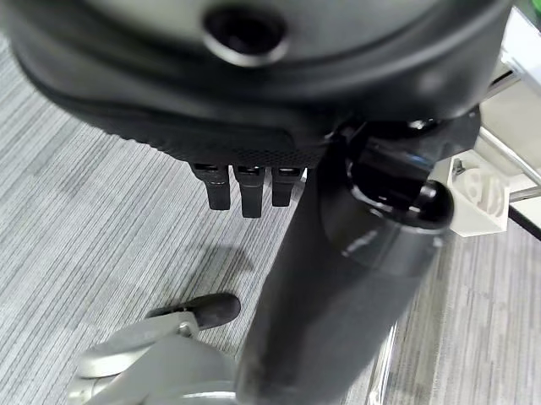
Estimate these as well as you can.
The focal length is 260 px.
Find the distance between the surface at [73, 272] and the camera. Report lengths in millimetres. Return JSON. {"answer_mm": 506}
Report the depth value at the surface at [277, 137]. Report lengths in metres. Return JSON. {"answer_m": 0.065}
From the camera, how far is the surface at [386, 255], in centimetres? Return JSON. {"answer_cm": 6.8}
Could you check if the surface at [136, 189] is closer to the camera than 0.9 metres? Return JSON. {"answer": true}
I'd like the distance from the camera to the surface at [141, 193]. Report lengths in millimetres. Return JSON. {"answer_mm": 572}
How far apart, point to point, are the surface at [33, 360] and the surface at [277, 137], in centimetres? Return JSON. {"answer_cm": 67.2}
